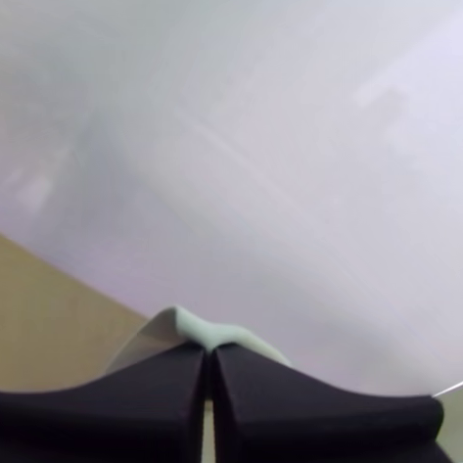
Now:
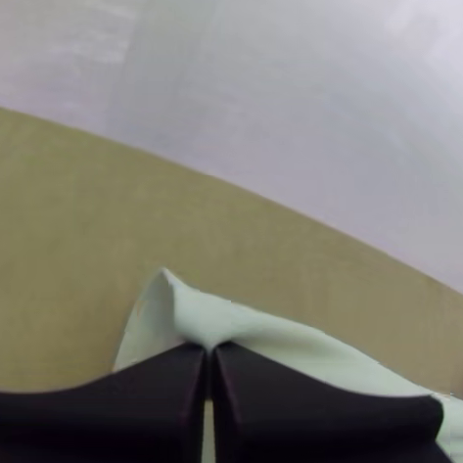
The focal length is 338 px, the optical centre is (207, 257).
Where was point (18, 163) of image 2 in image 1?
out of view
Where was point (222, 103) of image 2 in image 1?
[118, 227]
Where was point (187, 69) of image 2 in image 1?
[98, 202]
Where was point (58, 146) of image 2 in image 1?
[7, 257]
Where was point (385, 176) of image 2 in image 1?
[231, 290]
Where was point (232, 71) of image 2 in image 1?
[127, 210]
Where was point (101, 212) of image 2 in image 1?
[26, 307]
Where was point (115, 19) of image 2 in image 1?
[56, 156]
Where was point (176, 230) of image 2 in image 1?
[65, 323]
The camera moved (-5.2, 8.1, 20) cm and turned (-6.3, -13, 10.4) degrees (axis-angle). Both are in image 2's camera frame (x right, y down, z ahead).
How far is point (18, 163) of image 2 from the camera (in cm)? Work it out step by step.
Match in image 1: out of view, so can't triangulate
Estimated depth ≈ 21.5 cm
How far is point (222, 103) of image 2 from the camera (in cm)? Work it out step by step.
Match in image 1: (118, 227)
Lens distortion: too large to triangulate
Estimated depth ≈ 35.6 cm
